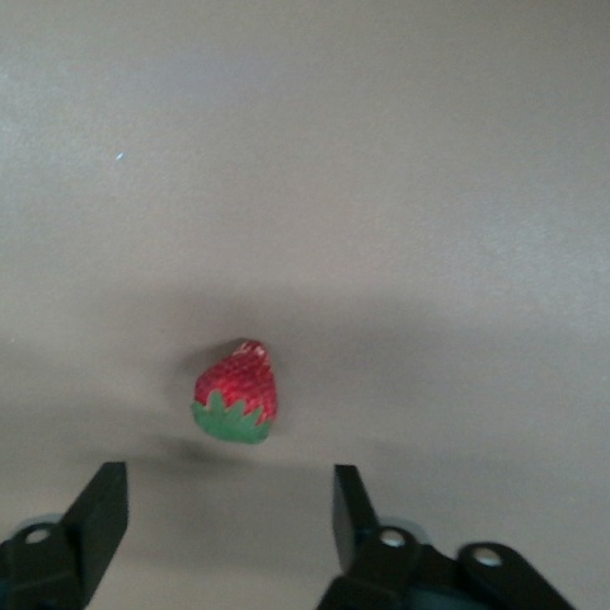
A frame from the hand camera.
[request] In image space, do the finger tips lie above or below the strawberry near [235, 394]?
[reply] below
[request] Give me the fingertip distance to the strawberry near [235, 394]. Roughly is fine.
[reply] 3cm
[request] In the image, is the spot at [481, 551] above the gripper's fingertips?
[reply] no
